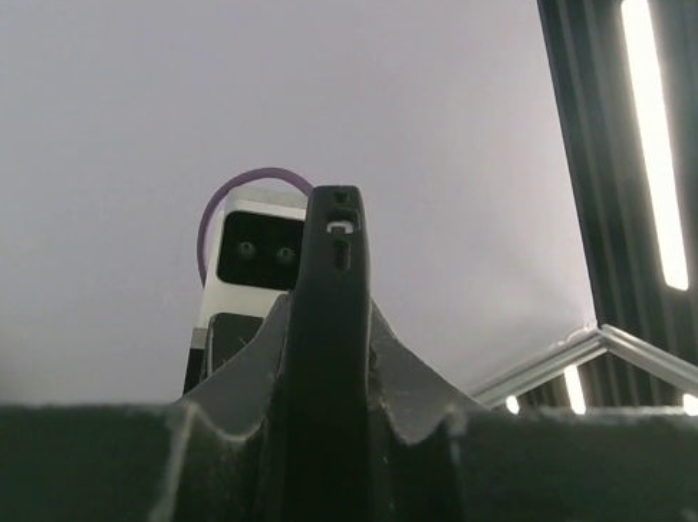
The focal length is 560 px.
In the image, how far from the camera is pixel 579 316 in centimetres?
102.3

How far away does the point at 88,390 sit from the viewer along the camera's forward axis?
2.550ft

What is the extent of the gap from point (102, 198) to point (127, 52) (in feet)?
0.62

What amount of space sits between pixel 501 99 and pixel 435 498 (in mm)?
906

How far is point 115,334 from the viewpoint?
77.0cm

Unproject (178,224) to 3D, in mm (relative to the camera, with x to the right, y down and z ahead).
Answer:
(-233, -50, 760)

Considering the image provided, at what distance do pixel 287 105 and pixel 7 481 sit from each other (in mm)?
772

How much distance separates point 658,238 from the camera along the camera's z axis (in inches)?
91.84

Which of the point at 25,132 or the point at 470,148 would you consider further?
the point at 470,148

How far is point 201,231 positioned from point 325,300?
69.7 centimetres

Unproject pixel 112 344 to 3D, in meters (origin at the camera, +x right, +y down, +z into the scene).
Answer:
(-0.327, 0.116, 0.772)

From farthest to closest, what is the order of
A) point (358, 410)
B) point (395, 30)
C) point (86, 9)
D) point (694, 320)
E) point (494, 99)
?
point (694, 320) > point (494, 99) > point (395, 30) > point (86, 9) > point (358, 410)

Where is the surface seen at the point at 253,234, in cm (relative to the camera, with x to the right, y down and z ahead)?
(-4.5, -1.3, 26.2)

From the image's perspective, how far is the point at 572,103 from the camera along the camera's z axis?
8.311ft

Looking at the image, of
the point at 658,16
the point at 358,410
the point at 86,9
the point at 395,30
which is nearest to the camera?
the point at 358,410

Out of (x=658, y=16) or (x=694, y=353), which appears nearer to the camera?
(x=658, y=16)

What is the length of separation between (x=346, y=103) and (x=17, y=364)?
0.57 m

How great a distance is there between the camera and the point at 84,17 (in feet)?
2.18

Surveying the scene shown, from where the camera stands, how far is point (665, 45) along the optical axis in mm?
1972

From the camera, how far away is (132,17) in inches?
26.78

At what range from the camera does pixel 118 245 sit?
742mm

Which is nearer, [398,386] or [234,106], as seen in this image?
[398,386]

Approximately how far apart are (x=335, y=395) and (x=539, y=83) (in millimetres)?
906
